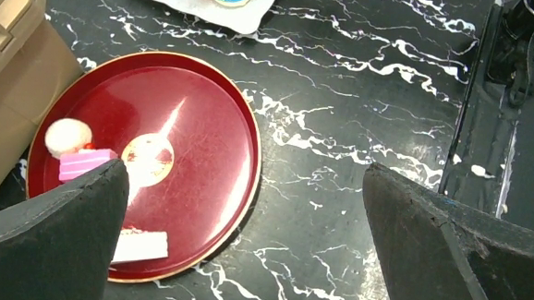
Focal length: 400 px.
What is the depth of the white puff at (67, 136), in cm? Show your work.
Physical span ≈ 4.6 cm
Edges: (61, 120), (74, 151)
Apparent span = √((74 - 61)² + (151 - 120)²) = 34 px
Depth = focal length × physical span / apparent span = 400 × 4.6 / 34 = 54.1 cm
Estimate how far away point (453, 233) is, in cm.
8.4
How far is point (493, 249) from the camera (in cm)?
7.0
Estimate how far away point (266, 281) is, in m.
0.46
